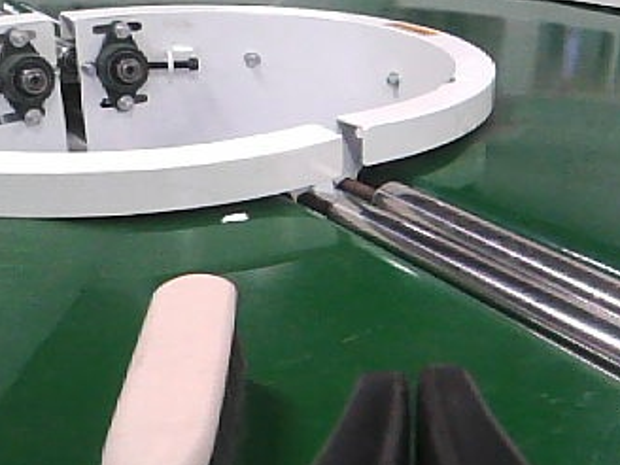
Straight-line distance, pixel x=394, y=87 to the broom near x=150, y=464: 81 centimetres.
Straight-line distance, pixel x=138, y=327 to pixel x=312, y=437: 13 centimetres.
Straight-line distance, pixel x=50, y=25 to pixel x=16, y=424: 73 centimetres.
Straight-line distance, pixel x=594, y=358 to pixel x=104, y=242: 31 centimetres.
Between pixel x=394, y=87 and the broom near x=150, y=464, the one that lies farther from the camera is pixel x=394, y=87.
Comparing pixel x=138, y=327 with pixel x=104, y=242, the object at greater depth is pixel x=104, y=242.
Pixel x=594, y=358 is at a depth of 47 centimetres.
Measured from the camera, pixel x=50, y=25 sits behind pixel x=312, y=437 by 66 centimetres.
